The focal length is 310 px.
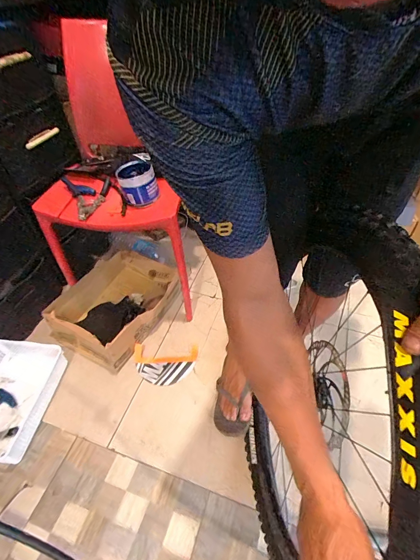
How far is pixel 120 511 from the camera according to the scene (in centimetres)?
74.4

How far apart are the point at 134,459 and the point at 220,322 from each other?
500 mm

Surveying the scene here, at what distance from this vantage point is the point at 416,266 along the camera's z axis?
15.37 inches

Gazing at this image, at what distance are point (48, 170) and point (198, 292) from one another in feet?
2.291

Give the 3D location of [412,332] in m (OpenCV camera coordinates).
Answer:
(0.211, 0.055, 0.317)

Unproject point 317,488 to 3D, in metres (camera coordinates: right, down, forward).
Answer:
(0.123, 0.239, 0.349)

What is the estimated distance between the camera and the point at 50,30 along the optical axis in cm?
92.5

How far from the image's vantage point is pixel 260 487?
70.9 cm

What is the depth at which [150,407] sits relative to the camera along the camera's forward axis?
91.7cm

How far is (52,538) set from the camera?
2.326 ft

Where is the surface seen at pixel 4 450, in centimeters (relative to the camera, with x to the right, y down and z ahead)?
(-55.0, 45.7, 81.6)

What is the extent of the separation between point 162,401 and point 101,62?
3.545ft

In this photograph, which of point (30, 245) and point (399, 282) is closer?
point (399, 282)

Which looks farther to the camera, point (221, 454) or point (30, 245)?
point (30, 245)

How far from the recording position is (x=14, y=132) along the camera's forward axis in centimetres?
92.4

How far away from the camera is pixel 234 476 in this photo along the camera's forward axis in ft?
2.566

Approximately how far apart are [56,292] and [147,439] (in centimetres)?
73.5

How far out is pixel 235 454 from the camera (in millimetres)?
819

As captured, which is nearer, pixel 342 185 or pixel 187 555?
pixel 342 185

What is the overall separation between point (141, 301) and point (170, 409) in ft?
1.404

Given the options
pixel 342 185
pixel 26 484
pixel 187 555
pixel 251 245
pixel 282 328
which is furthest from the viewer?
pixel 26 484

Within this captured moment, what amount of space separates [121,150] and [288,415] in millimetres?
1002

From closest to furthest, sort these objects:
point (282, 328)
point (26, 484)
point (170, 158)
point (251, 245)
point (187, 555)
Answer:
point (170, 158) < point (251, 245) < point (282, 328) < point (187, 555) < point (26, 484)
